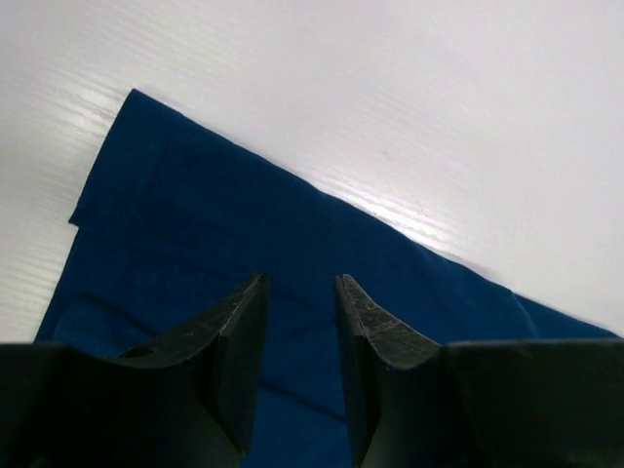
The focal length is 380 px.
Q: Estimate the distance between the camera and point (281, 53).
[A] 8 inches
[B] 4 inches
A: [A] 8 inches
Q: Between point (320, 374) and point (252, 83), which is further from where the shot was taken?
[A] point (320, 374)
[B] point (252, 83)
A: [A] point (320, 374)
Q: From the camera's viewpoint, is point (314, 189) closer in than point (540, 116)?
[A] No
[B] Yes
A: [B] Yes
